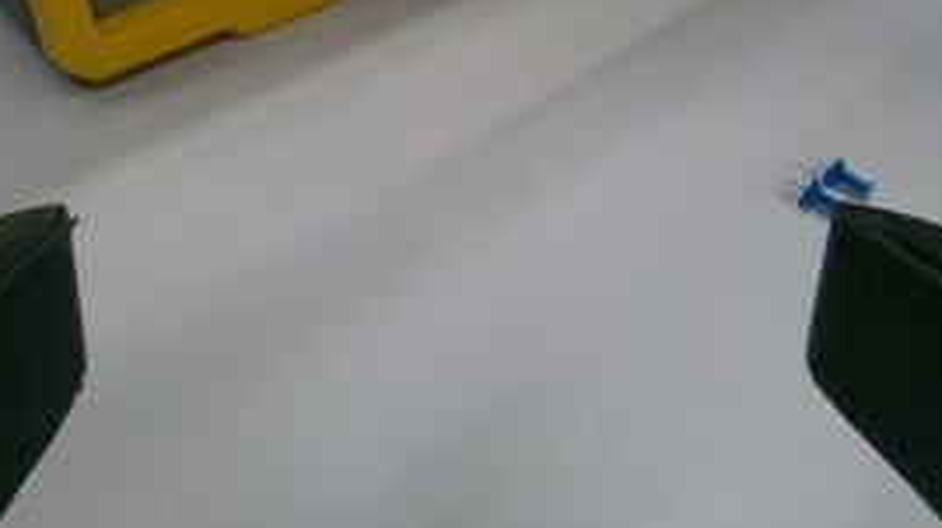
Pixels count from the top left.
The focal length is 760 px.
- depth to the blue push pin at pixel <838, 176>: 24 cm.
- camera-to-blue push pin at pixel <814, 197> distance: 24 cm.
